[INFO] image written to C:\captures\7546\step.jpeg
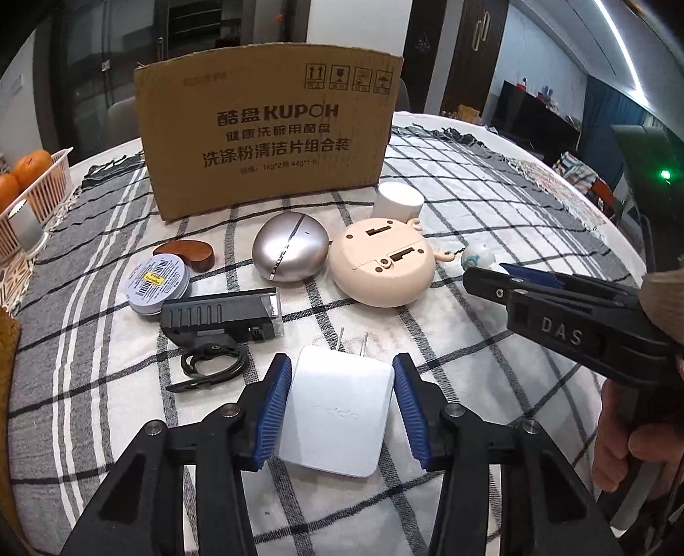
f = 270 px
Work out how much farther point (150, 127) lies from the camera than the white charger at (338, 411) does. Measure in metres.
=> 0.045m
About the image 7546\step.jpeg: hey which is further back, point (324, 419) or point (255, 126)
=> point (255, 126)
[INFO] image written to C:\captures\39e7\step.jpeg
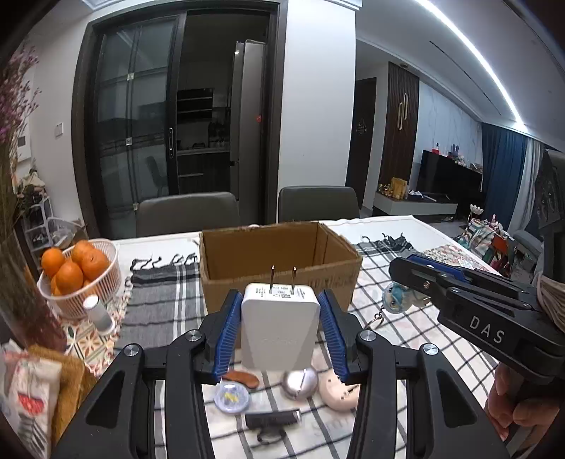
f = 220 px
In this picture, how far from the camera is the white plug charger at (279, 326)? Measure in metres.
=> 0.109m
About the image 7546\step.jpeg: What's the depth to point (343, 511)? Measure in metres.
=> 0.091m
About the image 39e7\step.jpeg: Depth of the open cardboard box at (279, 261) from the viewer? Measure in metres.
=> 0.439m
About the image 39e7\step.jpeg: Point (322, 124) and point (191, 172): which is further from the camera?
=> point (191, 172)
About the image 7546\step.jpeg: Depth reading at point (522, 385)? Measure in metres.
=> 0.143m
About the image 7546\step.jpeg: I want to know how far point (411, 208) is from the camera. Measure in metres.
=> 0.199m
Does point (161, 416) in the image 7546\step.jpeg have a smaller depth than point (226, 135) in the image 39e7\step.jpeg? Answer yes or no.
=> yes
